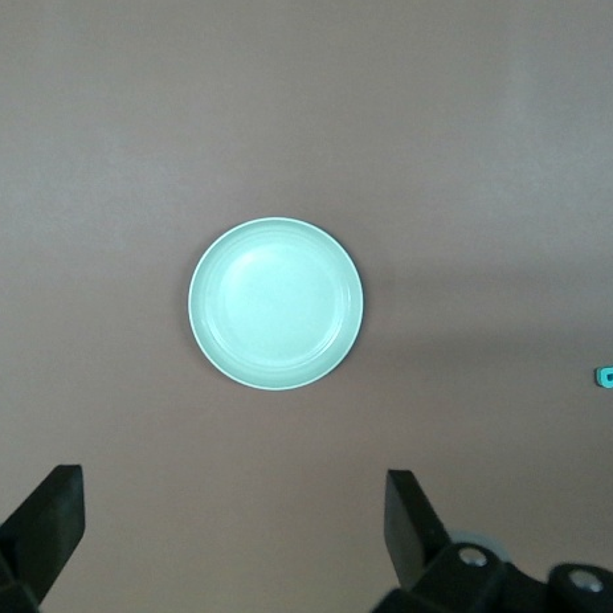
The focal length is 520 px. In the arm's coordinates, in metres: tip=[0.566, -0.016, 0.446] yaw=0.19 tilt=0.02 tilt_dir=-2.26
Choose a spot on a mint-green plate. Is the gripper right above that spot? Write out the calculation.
Mint-green plate: at (277, 295)
Spot straight below the gripper: (264, 316)
Error right in the picture ~ 0.016 m
Error up in the picture ~ 0.023 m
Picture right, in the arm's axes = (cos(yaw), sin(yaw)) = (cos(0.19), sin(0.19)) = (0.982, 0.189)
Picture up, in the arm's axes = (-sin(yaw), cos(yaw)) = (-0.189, 0.982)
Move = error right * picture right + error up * picture up = 0.016 * (0.982, 0.189) + 0.023 * (-0.189, 0.982) = (0.011, 0.026) m
New position = tip + move = (0.566, -0.016) + (0.011, 0.026) = (0.577, 0.010) m
Length of the move = sqrt(0.011**2 + 0.026**2) = 0.028 m
Lined up (within 0.02 m)? 0.028 >= 0.02, so no
